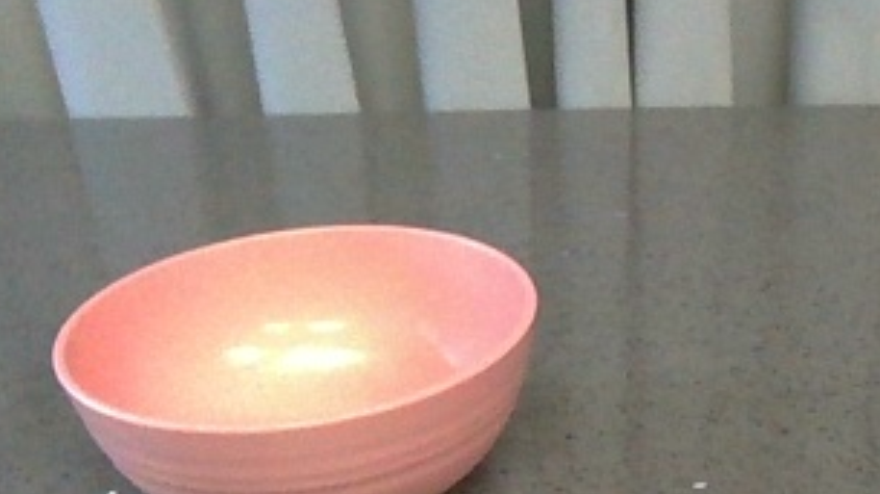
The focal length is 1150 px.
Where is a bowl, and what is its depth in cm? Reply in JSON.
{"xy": [301, 382], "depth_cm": 38.8}
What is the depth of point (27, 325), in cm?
45.9
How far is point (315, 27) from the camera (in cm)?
68.5
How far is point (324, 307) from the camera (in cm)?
39.2
